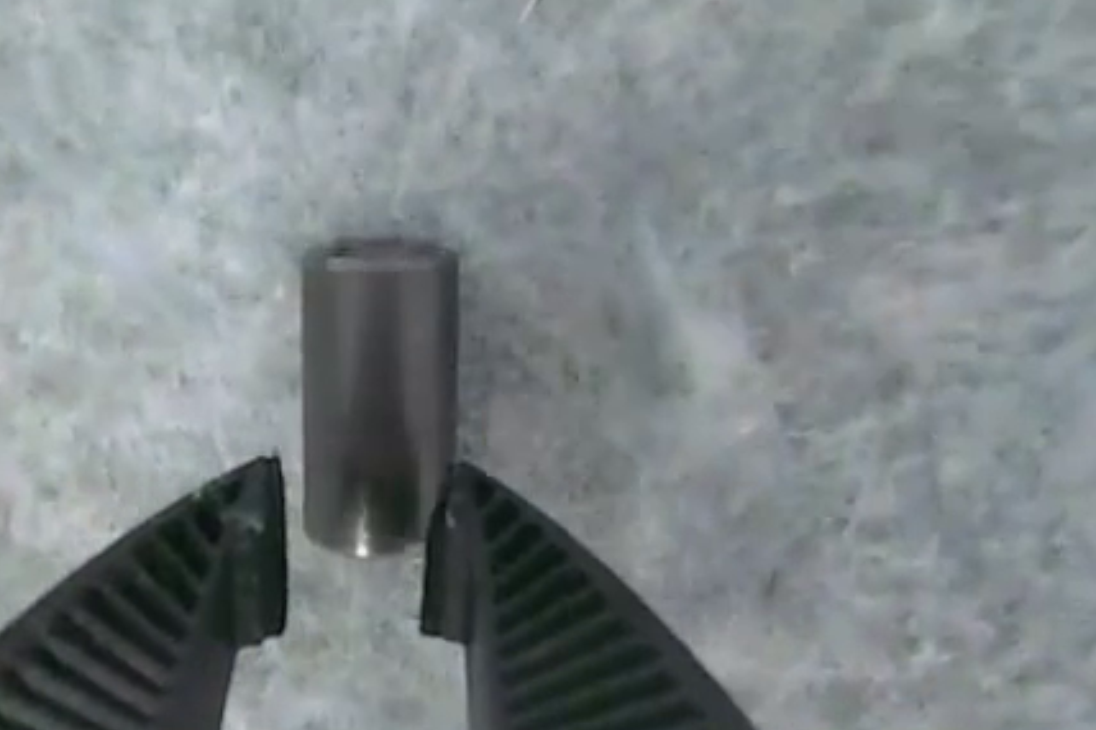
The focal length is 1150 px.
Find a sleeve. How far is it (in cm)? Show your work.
Pixel: (380, 367)
Edge pixels: (303, 397), (457, 397)
Size in the image = 457 − 303 = 154 px
Actual size ≈ 1.7 cm
Distance from the camera = focal length × actual size ÷ size in the image = 1150 × 1.7 ÷ 154 = 12.7 cm
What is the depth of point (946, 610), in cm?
14.3
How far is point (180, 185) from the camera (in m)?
0.138
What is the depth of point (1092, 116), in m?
0.133
